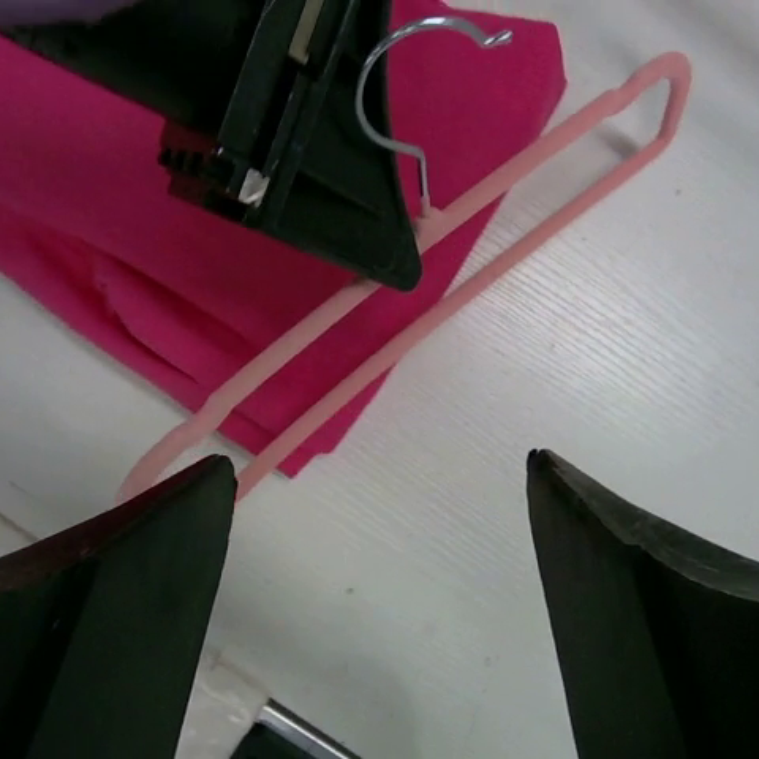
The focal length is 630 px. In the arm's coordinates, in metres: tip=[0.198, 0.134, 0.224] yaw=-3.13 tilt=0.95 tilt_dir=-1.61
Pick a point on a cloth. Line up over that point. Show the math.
Cloth: at (35, 162)
Spot straight below the gripper: (368, 444)
Offset right in the image ≈ -0.174 m
Offset up in the image ≈ 0.149 m
Image right, in the arm's axes = (cos(yaw), sin(yaw)) = (cos(-3.13), sin(-3.13)) = (-1.000, -0.012)
Image up, in the arm's axes = (-sin(yaw), cos(yaw)) = (0.012, -1.000)
Move = offset right · image right + offset up · image up = -0.174 · (-1.000, -0.012) + 0.149 · (0.012, -1.000) = (0.176, -0.147) m
Target = tip + move = (0.198, 0.134) + (0.176, -0.147) = (0.374, -0.013) m
Length of the move = √(0.176² + (-0.147)²) = 0.229 m
Lined up before moving (within 0.02 m)? 0.229 ≥ 0.02, so no
